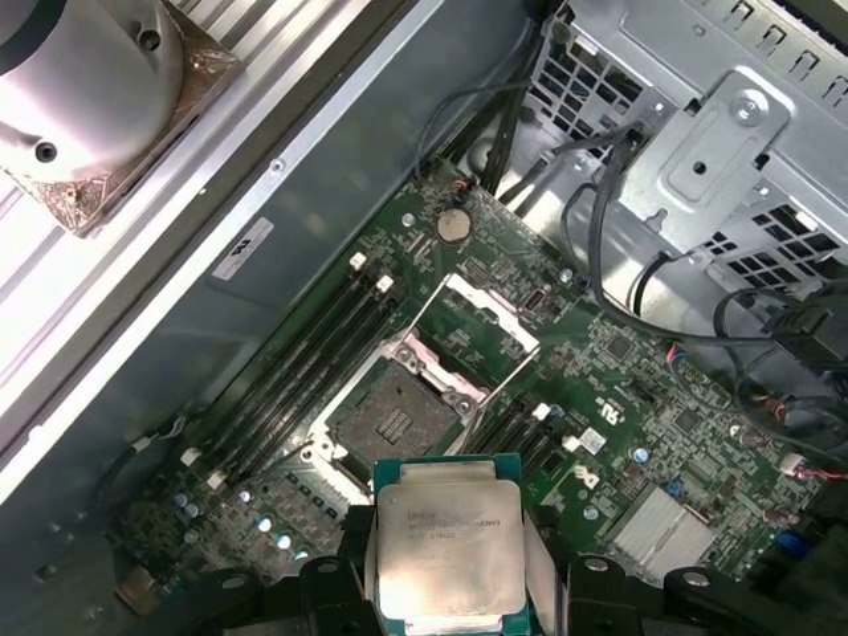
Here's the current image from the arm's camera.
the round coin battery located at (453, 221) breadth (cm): 2.1
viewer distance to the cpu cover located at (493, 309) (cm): 28.6
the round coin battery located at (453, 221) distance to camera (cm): 31.4
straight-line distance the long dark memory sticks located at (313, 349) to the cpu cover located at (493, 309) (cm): 11.0
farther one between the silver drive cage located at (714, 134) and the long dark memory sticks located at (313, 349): long dark memory sticks
